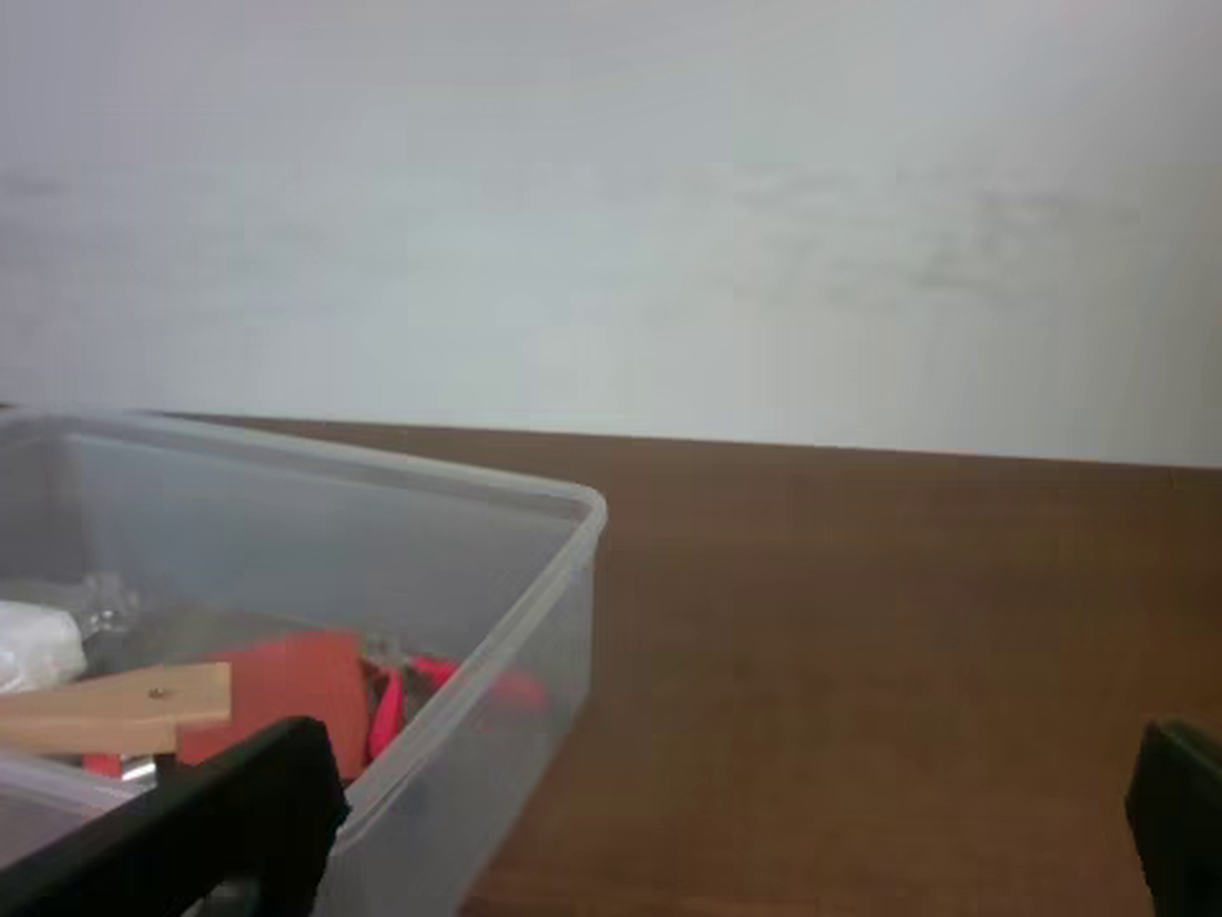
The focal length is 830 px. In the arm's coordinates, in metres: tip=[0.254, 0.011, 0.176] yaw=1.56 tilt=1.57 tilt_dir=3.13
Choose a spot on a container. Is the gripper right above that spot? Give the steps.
Container: pixel (423, 551)
Spot straight below the gripper: below the picture
Gap right in the picture ≈ -0.134 m
Gap up in the picture ≈ 0.248 m
Picture right, in the arm's axes = (cos(yaw), sin(yaw)) = (cos(1.56), sin(1.56)) = (0.011, 1.000)
Picture up, in the arm's axes = (-sin(yaw), cos(yaw)) = (-1.000, 0.011)
Move = gap right × picture right + gap up × picture up = -0.134 × (0.011, 1.000) + 0.248 × (-1.000, 0.011) = (-0.249, -0.131) m
Goal = tip + move = (0.254, 0.011) + (-0.249, -0.131) = (0.005, -0.120) m
Distance to move = √((-0.249)² + (-0.131)²) = 0.281 m
Lined up (within 0.02 m)? 0.281 ≥ 0.02, so no
